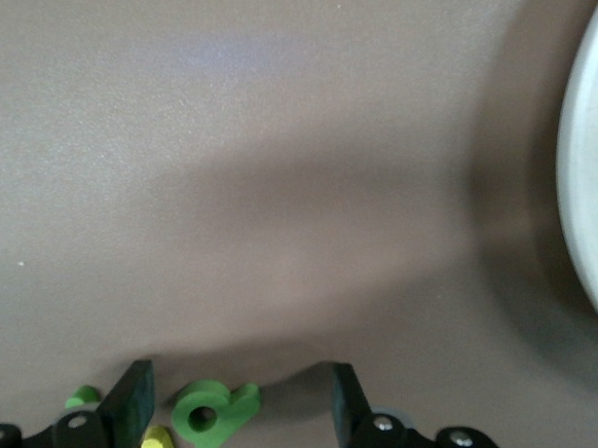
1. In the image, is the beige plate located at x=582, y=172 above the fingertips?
Yes.
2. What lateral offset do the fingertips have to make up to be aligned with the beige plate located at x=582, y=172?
For the beige plate located at x=582, y=172: 0.099 m to the right.
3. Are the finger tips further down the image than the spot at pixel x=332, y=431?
No.
